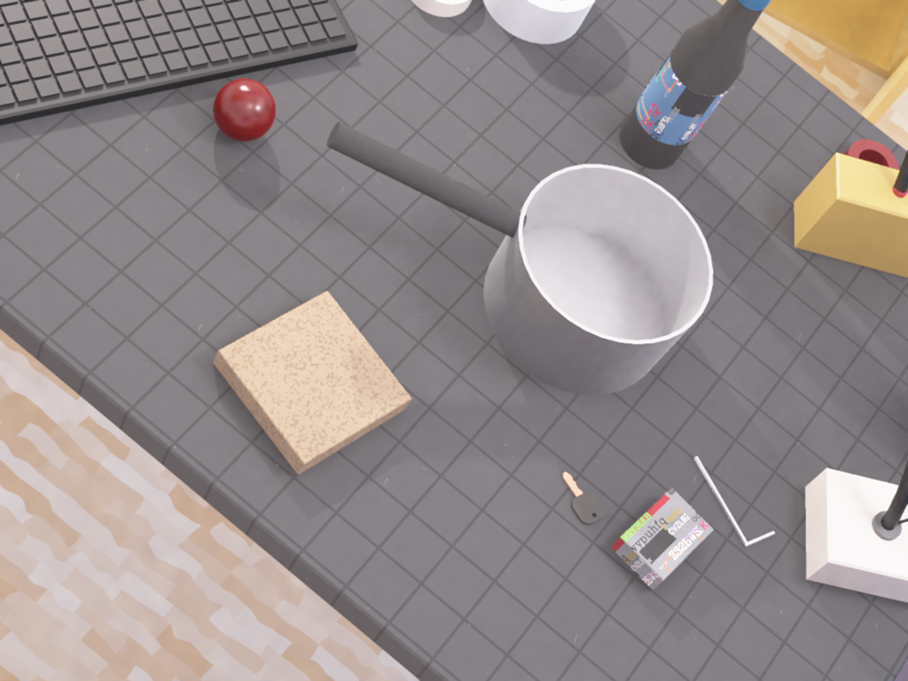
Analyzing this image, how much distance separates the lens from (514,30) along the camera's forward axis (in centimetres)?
173.7

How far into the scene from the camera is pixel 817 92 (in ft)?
6.002

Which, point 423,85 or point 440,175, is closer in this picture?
point 440,175

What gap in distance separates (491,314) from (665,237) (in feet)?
0.549

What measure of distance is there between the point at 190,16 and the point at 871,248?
642 millimetres

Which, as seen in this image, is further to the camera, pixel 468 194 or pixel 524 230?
pixel 524 230

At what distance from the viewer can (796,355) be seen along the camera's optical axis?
166.4cm

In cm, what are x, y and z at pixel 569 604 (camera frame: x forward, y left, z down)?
(147.3, -9.0, 20.6)

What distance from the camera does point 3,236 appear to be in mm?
1474

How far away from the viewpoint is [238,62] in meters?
1.610

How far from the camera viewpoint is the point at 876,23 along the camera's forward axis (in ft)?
9.816

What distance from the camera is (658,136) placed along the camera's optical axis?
1677 mm

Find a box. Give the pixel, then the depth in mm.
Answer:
[311,381], 1473 mm

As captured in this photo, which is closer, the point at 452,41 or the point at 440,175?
the point at 440,175

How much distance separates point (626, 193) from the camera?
5.248 ft

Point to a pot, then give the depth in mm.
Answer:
(580, 261), 1634 mm

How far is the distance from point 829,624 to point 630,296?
0.324m

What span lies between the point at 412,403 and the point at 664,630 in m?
0.268

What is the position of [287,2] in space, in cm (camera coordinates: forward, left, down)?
(165.9, 14.6, -29.7)
